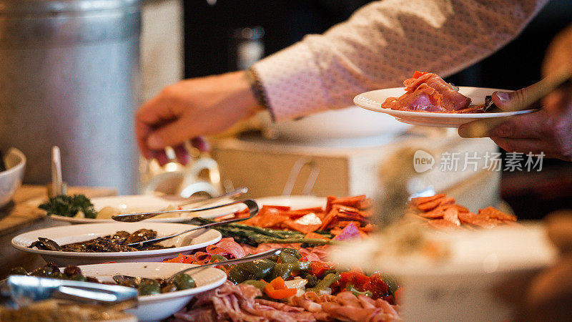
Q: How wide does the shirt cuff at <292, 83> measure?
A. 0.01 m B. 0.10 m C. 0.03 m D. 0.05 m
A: B. 0.10 m
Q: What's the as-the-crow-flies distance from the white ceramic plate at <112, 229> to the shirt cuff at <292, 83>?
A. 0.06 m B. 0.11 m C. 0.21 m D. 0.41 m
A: D. 0.41 m
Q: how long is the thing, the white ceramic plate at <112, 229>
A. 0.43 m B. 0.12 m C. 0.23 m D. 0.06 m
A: C. 0.23 m
